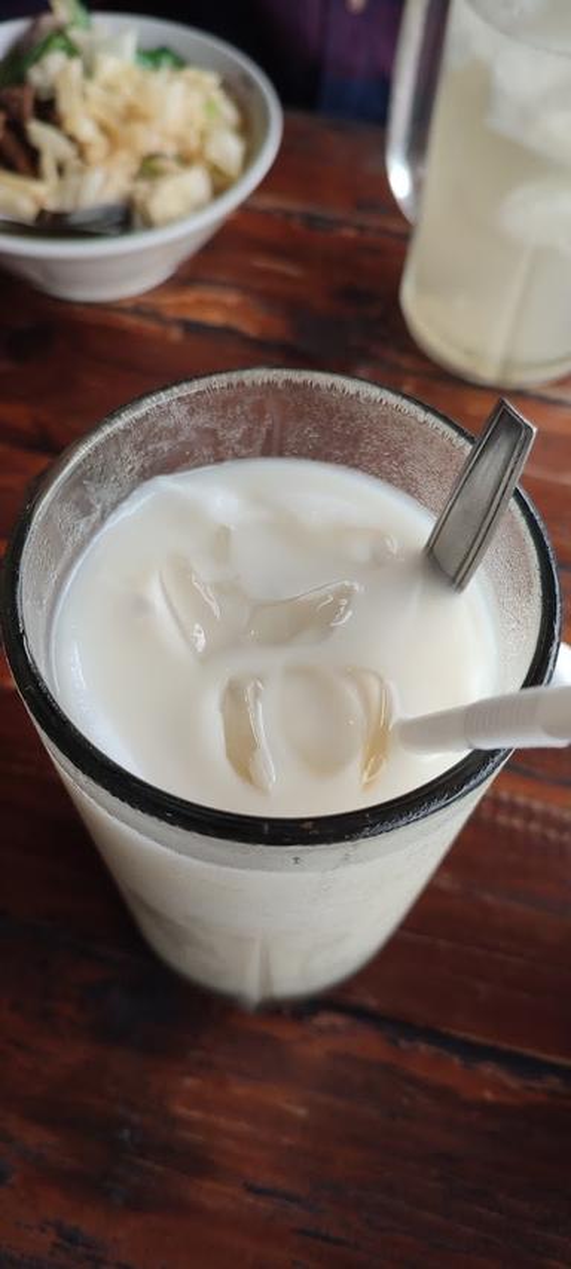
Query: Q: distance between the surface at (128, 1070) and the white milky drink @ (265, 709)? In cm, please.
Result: 7.8 centimeters.
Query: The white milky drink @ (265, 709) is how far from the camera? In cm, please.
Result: 30.6 centimeters.
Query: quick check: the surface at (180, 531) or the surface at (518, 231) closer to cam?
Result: The surface at (180, 531).
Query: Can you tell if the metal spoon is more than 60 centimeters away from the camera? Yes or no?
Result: No.
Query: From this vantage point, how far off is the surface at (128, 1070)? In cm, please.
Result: 33.9 centimeters.
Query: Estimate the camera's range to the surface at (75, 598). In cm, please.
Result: 32.7 centimeters.
